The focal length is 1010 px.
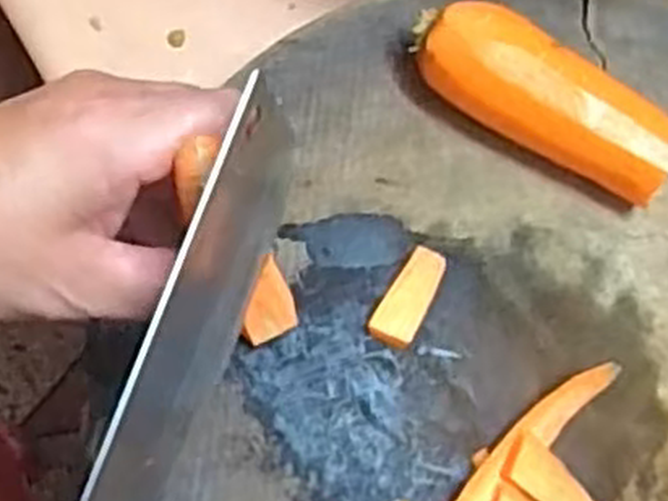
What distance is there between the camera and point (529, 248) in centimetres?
39.7

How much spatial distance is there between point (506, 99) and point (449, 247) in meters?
0.06

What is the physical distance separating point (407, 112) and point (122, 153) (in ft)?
0.52

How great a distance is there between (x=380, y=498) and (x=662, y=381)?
0.12 metres

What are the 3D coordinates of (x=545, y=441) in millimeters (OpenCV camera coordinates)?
(76, 69, 366)

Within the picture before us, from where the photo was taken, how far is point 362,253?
39.3cm

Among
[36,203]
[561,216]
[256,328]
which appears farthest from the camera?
[561,216]

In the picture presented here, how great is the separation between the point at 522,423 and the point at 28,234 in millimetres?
188

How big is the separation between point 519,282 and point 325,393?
88mm

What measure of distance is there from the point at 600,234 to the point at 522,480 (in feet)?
0.34

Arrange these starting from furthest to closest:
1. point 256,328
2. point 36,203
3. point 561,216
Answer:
point 561,216 > point 256,328 > point 36,203

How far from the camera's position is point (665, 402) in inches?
14.97

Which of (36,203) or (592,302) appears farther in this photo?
(592,302)

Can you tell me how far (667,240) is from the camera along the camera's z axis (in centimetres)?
40.1

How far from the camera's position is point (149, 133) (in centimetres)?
28.8

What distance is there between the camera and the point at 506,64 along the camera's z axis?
38.0 centimetres

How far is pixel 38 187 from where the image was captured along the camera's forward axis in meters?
0.28

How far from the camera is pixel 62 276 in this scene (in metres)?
0.29

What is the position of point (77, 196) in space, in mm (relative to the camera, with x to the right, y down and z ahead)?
(-72, -15, 282)

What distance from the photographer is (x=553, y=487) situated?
0.36 metres

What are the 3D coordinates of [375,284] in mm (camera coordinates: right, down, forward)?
(16, 13, 389)

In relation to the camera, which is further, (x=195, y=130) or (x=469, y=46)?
(x=469, y=46)
